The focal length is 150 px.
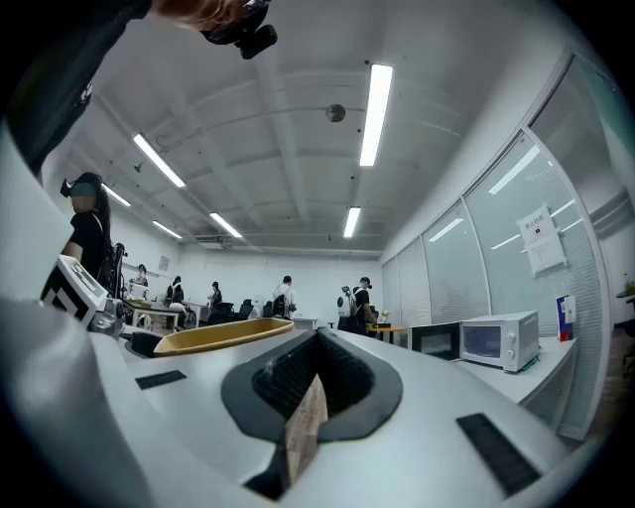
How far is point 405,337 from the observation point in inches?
98.78

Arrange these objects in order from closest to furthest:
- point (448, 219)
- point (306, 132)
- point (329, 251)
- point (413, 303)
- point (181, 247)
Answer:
point (448, 219)
point (306, 132)
point (413, 303)
point (329, 251)
point (181, 247)

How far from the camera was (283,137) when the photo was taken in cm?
208.5

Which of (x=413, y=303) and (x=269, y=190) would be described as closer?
(x=413, y=303)

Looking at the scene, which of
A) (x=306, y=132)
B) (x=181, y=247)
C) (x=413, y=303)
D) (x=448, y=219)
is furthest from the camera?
(x=181, y=247)

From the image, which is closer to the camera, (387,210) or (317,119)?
(317,119)

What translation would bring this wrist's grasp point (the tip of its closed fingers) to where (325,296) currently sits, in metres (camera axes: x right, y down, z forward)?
(0.211, 1.123, 4.016)

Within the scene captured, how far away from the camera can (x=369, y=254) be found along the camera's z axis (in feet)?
14.16

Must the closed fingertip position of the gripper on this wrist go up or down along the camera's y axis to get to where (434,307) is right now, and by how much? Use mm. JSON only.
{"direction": "down", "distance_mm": 725}

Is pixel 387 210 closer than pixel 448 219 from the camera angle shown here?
No

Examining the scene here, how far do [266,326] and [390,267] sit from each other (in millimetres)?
3843

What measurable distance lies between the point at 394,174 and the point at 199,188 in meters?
4.47

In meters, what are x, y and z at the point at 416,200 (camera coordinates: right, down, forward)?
(1.819, -0.998, 2.430)

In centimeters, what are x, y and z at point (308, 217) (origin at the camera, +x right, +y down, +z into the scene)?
(-31.5, -109.1, 439.3)

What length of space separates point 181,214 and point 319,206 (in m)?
4.46

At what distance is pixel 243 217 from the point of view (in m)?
4.23

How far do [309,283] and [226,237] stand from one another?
10.141 ft

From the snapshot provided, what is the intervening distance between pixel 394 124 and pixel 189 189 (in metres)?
4.61

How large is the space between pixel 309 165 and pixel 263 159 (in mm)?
892

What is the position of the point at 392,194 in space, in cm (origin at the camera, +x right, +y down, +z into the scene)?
(169.0, -136.3, 311.2)

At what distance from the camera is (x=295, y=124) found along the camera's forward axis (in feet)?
6.34

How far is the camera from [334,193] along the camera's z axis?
11.224 ft

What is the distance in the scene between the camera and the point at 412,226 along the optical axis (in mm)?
2600

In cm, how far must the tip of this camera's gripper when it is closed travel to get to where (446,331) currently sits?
103.8

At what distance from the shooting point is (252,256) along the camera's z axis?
466.1 cm

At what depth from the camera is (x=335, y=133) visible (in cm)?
205.3

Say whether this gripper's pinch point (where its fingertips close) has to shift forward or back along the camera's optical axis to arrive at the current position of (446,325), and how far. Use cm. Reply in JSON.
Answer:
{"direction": "forward", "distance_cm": 57.2}
